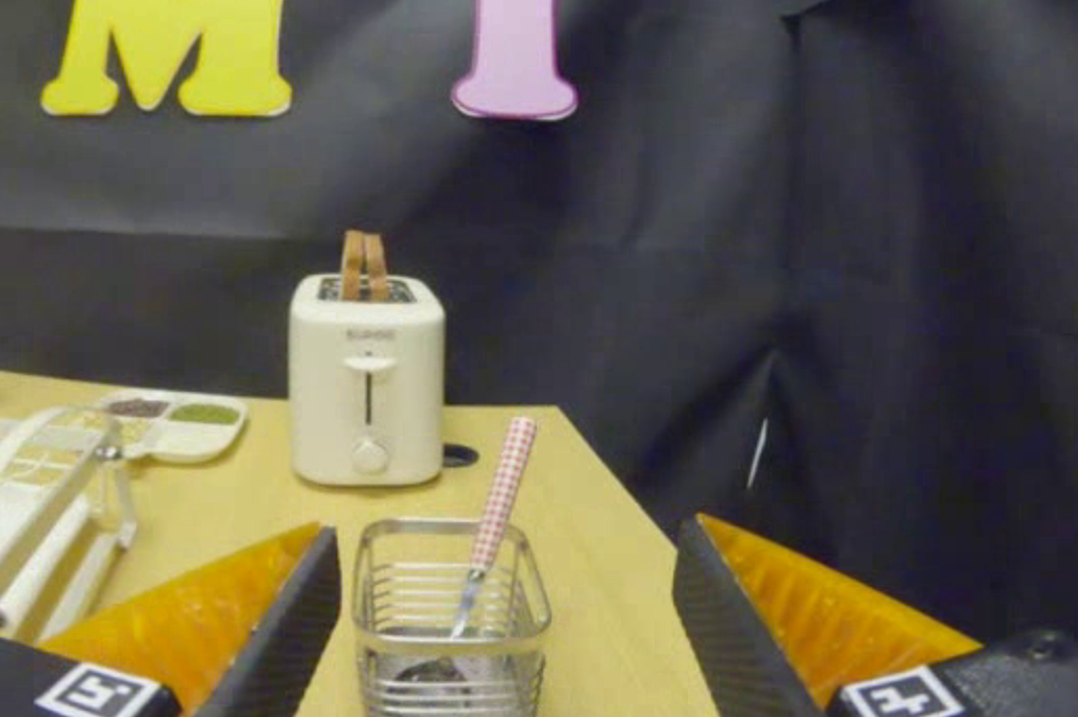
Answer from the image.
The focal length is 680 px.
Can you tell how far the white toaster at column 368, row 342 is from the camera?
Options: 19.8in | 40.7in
19.8in
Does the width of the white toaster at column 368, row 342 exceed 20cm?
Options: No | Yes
No
